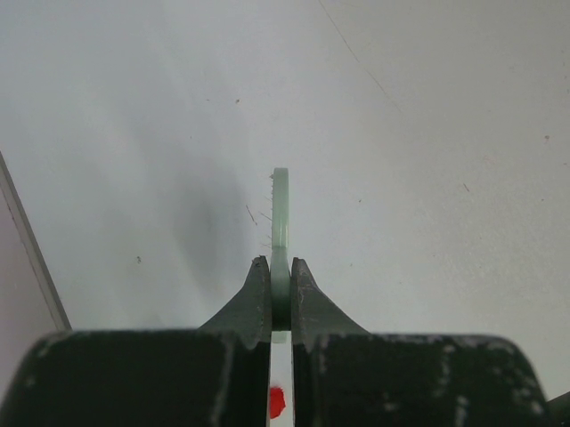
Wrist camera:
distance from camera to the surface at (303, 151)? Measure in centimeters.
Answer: 39.5 centimeters
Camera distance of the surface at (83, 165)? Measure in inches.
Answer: 16.2 inches
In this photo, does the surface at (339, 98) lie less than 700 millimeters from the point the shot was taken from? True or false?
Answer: true
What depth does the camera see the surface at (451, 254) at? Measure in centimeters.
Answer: 37.7 centimeters
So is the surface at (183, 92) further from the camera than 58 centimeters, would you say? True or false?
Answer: false
